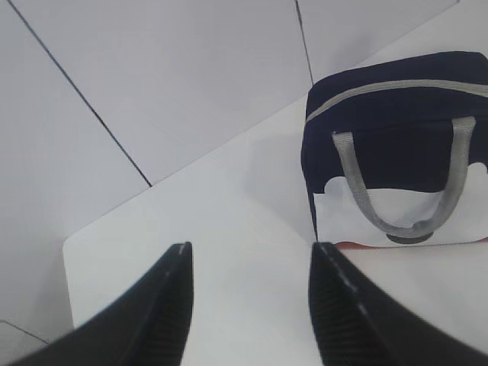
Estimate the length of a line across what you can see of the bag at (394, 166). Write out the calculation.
Actual size ~ 23.1 cm
Edges: (394, 61), (394, 245)
Size in pixels = 245 - 61 = 184 px
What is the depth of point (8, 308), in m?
0.761
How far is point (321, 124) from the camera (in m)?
0.415
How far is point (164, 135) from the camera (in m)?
0.681
